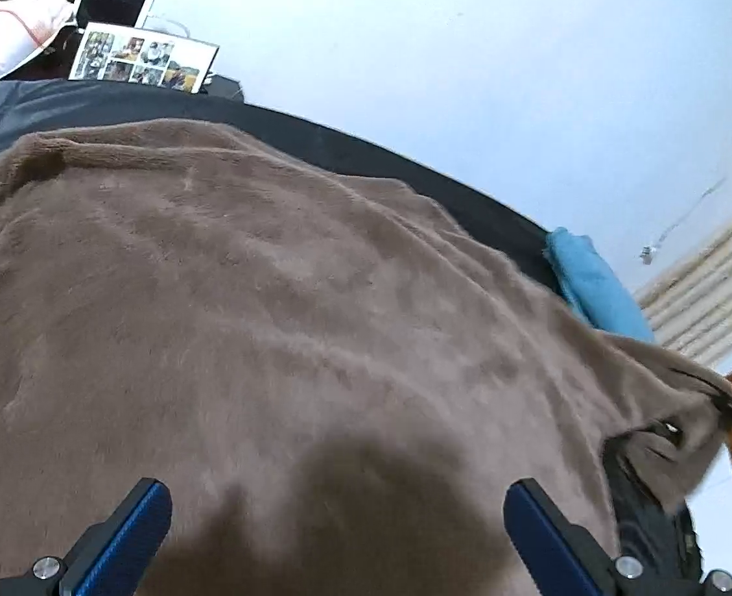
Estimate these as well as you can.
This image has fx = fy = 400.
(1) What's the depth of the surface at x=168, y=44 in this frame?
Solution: 57.7 cm
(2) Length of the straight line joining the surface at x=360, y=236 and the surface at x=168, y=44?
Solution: 62.6 cm
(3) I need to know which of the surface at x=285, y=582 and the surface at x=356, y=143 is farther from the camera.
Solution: the surface at x=356, y=143
